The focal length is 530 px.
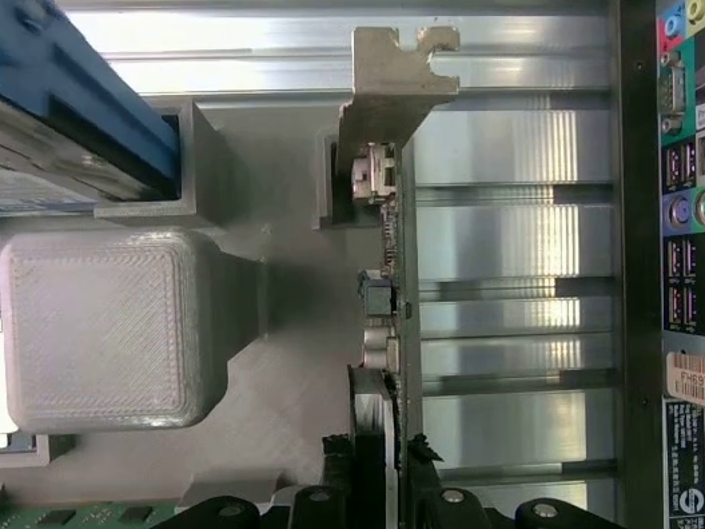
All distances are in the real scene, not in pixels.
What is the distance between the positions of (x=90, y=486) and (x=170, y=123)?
148mm

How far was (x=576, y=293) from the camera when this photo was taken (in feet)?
0.736

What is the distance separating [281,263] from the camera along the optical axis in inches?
8.48

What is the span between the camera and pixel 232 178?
0.707 ft

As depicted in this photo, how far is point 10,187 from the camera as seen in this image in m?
0.149

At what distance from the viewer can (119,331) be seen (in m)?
0.072

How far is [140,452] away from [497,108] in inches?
8.07

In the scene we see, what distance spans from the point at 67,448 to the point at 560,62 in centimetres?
25.9

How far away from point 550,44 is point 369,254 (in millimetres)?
118

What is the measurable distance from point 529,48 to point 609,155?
5.7cm

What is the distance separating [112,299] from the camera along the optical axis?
72mm

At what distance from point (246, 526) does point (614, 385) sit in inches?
7.28

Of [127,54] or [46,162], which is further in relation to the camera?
[127,54]

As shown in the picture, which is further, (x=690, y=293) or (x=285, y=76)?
(x=285, y=76)

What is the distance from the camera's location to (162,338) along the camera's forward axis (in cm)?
7.2

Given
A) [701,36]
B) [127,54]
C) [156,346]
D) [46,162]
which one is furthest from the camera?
[127,54]

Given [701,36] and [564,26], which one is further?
[564,26]

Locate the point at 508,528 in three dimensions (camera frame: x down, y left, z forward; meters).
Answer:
(0.050, -0.030, 0.097)

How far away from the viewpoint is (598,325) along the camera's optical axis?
224 mm

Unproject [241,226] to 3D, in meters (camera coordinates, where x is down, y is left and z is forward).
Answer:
(-0.015, 0.045, 0.215)

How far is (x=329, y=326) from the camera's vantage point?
21.6 cm

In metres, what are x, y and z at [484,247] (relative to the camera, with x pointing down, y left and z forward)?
(-0.007, -0.056, 0.224)

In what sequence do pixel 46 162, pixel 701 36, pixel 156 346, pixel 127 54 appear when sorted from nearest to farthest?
1. pixel 156 346
2. pixel 46 162
3. pixel 701 36
4. pixel 127 54
